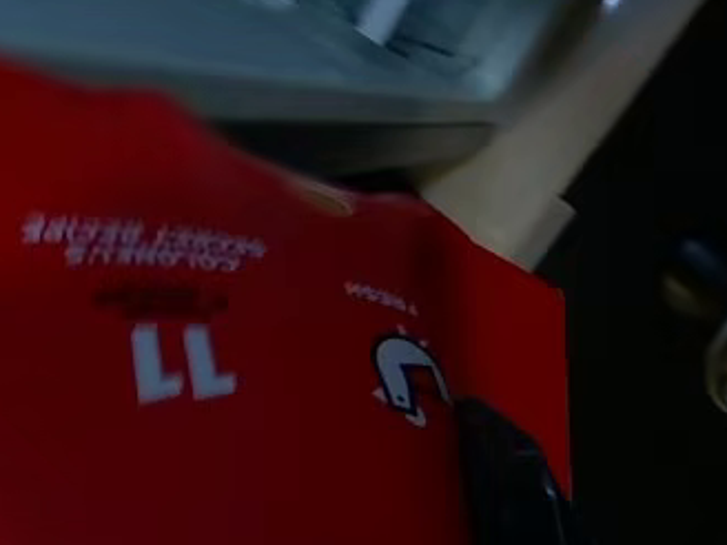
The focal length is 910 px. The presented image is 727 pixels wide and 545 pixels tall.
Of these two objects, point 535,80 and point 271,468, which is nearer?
point 271,468

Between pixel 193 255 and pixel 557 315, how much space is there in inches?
3.38

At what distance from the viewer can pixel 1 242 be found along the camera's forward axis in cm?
7.5

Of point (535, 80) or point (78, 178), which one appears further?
point (535, 80)

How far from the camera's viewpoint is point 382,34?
1.163 ft

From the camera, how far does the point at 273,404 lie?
0.247 ft

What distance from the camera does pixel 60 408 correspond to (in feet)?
0.223

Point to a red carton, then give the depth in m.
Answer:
(173, 459), 0.069 m

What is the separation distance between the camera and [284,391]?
7.7cm

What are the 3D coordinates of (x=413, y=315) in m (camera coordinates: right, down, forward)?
(0.006, 0.005, 0.100)

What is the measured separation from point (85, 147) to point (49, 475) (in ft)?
0.108

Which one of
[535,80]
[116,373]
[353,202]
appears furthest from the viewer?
[535,80]

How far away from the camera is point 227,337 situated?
7.8 centimetres

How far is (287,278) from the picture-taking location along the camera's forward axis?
8.7 cm

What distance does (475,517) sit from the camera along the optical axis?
0.260 feet

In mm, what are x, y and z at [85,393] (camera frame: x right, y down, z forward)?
(-21, 9, 69)

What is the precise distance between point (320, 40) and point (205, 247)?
0.275 m
